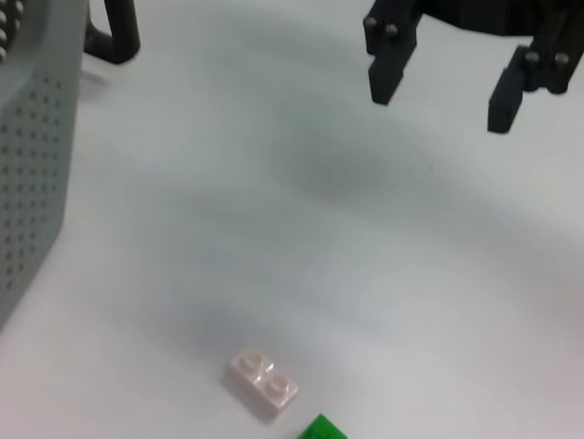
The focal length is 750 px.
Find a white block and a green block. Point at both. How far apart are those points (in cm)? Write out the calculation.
White block: pixel (267, 386), depth ≈ 34.4 cm
Green block: pixel (322, 435), depth ≈ 33.2 cm
Difference across the image ≈ 2.9 cm
Depth difference = 34.4 - 33.2 = 1.2 cm
Total distance = sqrt(difference across the image^2 + depth difference^2) = sqrt(2.9^2 + 1.2^2) = 3.1 cm
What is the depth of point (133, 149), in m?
0.445
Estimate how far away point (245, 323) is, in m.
0.375
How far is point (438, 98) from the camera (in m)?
0.536
